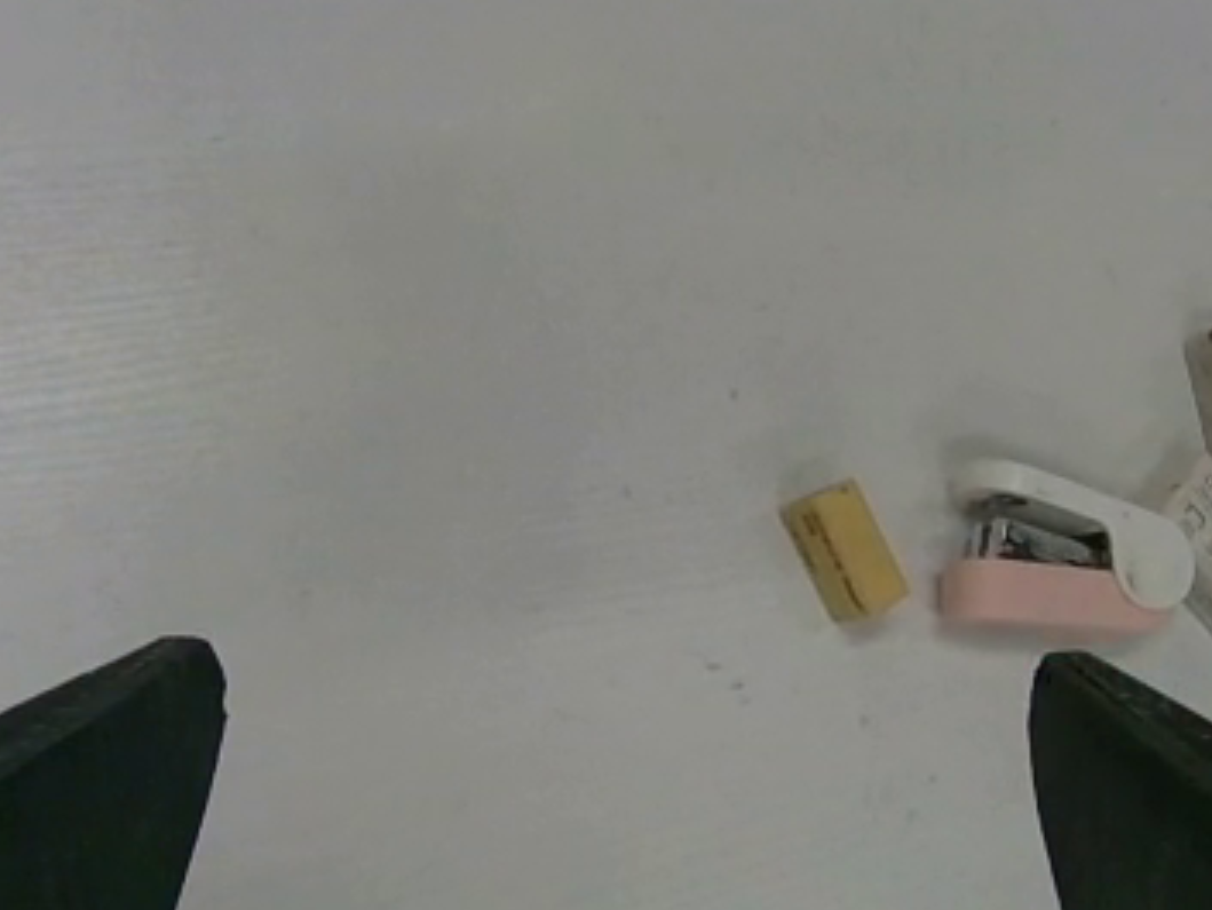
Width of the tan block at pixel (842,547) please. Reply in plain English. From the image, the width of the tan block at pixel (842,547) is estimated at 0.020 metres.
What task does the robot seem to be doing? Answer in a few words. Reaching for small items on a table
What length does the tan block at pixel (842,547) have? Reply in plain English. End to end, the tan block at pixel (842,547) spans about 0.034 metres.
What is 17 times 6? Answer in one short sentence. 17 times 6 is 102.
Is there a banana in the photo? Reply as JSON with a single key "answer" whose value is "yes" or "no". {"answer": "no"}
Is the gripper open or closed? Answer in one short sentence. The gripper is open.
